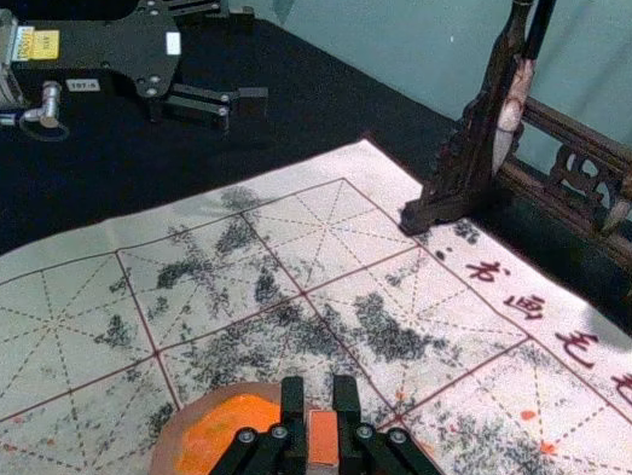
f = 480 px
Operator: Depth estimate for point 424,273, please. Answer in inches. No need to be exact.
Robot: 13
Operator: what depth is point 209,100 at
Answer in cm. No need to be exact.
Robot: 27
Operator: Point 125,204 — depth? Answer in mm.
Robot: 379
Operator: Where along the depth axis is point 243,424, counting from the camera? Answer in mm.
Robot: 224
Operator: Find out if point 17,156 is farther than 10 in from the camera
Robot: Yes.
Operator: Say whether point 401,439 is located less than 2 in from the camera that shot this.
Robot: No.
